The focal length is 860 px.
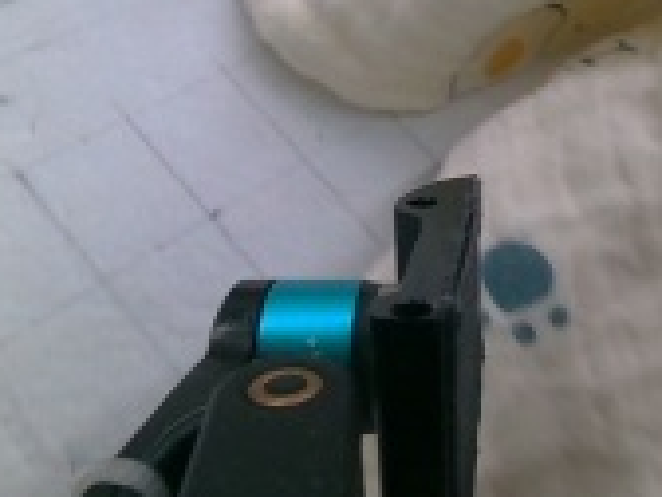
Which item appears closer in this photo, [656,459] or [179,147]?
[656,459]

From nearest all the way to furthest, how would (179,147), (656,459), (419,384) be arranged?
(419,384)
(656,459)
(179,147)

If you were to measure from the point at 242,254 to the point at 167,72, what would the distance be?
0.127 ft

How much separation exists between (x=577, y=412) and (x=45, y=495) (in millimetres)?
73

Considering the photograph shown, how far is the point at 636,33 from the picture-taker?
0.15 m

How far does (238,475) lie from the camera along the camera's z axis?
64 mm

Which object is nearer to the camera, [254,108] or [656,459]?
[656,459]

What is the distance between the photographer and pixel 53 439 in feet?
0.43

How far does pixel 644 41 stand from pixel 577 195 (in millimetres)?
40

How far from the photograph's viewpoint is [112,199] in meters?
0.15

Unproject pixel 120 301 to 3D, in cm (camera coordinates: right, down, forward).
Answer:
(-3.1, 0.8, 14.1)

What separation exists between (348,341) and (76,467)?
0.206 feet

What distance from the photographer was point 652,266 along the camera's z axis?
128mm

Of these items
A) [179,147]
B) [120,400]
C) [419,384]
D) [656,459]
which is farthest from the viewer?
[179,147]

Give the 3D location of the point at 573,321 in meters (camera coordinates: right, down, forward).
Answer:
(0.036, 0.011, 0.124)

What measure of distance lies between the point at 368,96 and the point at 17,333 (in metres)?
0.07

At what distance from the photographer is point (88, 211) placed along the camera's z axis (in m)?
0.15

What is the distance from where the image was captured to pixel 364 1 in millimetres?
157

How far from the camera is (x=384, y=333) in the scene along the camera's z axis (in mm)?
74

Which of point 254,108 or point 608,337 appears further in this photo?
point 254,108

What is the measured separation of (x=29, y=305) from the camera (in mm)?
139

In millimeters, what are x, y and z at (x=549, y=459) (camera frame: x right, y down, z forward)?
(29, 28, 111)

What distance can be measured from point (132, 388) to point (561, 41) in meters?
0.10
